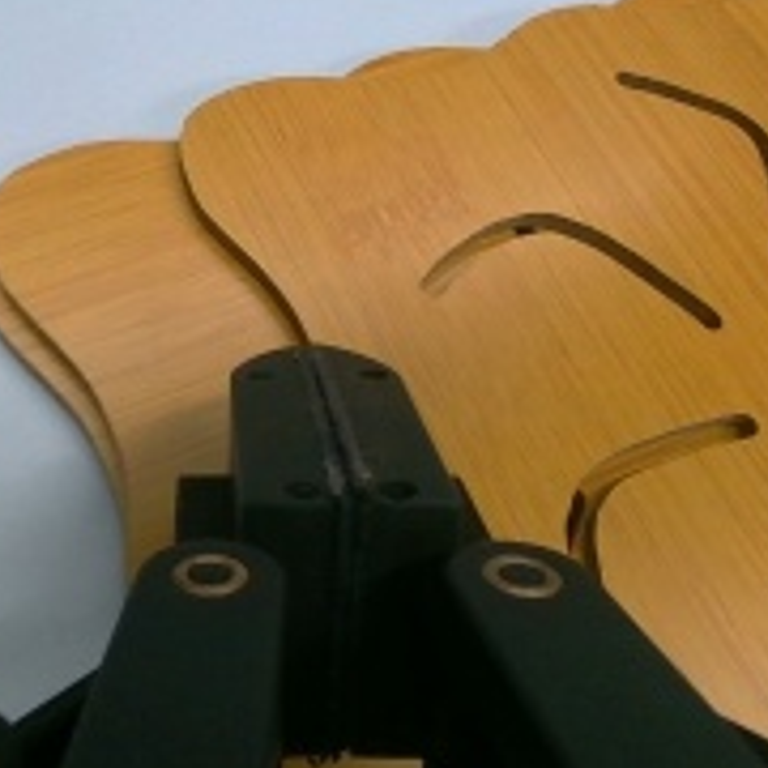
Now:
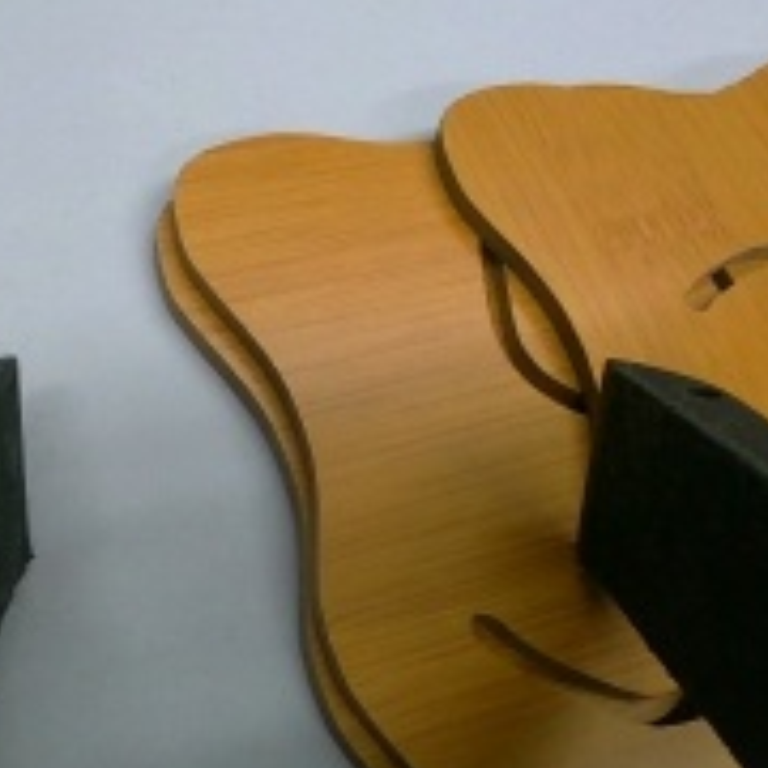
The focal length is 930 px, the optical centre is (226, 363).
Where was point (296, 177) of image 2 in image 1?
[106, 184]
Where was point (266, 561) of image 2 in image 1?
[94, 562]
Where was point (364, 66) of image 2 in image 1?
[186, 56]
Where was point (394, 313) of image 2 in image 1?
[204, 310]
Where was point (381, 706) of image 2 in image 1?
hidden
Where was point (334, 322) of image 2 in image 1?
[145, 326]
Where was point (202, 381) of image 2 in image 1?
[29, 396]
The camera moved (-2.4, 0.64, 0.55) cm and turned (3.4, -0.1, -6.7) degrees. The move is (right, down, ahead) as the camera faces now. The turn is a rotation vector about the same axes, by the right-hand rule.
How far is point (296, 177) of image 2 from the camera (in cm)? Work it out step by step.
Match in image 1: (106, 184)
Lens distortion: small
Without the rotation = (106, 184) rotated by (-3.4, 0.1, 6.7) degrees = (127, 228)
Shift in x = 127 - 296 = -169 px
Pixels from centre = 127 - 226 = -99 px
Depth = (focal length · move right - pixels from centre · move ahead) / shift = (930 · (-2.4) - (-99) · 0.55) / (-169) = (-2232 - (-54.45)) / (-169) = -2177.55 / (-169) = 12.9 cm
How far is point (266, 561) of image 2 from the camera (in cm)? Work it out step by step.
Match in image 1: (94, 562)
Lens distortion: small
Without the rotation = (94, 562) rotated by (-3.4, 0.1, 6.7) degrees = (68, 603)
Shift in x = 68 - 266 = -198 px
Pixels from centre = 68 - 226 = -158 px
Depth = (focal length · move right - pixels from centre · move ahead) / shift = (930 · (-2.4) - (-158) · 0.55) / (-198) = (-2232 - (-86.9)) / (-198) = -2145.1 / (-198) = 10.8 cm
